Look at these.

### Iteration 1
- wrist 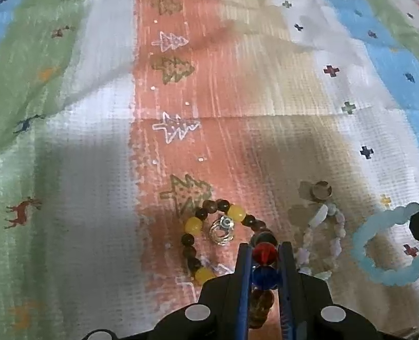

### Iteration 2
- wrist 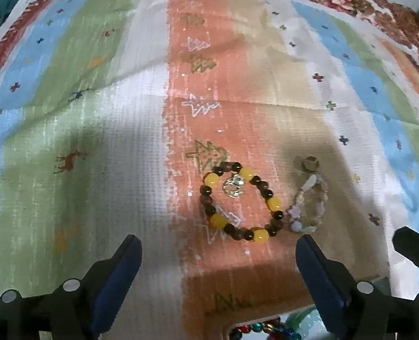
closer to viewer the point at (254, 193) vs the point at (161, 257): the point at (161, 257)
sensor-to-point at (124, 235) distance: 188 millimeters
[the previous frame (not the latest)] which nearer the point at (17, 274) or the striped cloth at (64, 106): the point at (17, 274)
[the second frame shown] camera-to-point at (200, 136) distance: 251 millimeters
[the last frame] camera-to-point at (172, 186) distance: 217 millimeters
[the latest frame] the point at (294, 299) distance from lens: 175 millimeters
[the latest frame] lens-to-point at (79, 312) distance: 60 millimeters
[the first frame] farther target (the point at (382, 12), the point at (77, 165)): the point at (382, 12)
